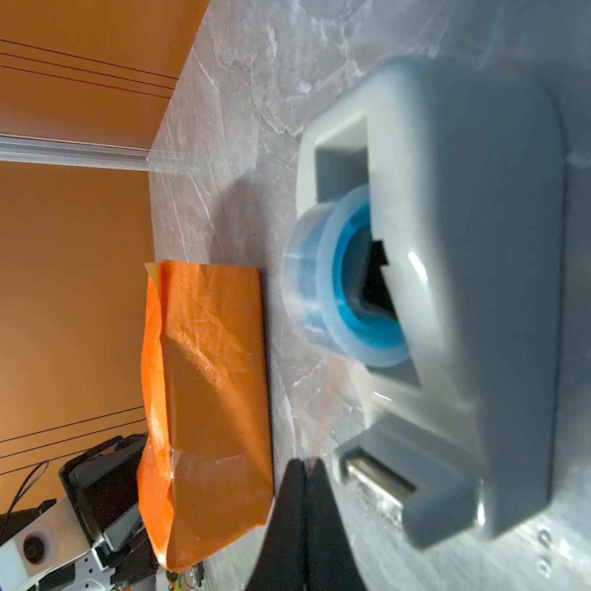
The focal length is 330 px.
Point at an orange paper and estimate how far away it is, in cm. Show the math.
Pixel: (204, 473)
Edges: (205, 265), (205, 558)
Size in pixels = 558 − 265 = 293 px
Actual size ≈ 19.6 cm
Depth = focal length × actual size / size in pixels = 330 × 19.6 / 293 = 22.1 cm
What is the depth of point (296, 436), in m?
0.230
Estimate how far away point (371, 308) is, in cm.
8.3
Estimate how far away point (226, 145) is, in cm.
30.7
